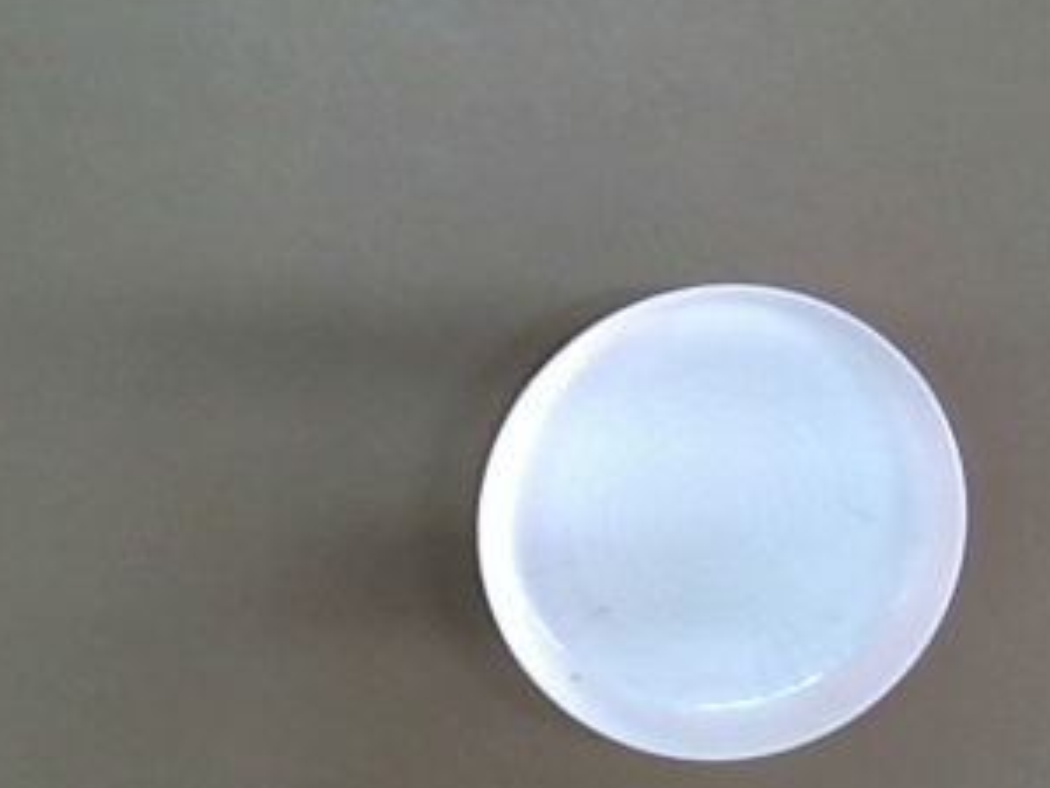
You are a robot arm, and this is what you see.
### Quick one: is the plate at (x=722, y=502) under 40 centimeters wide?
Yes.

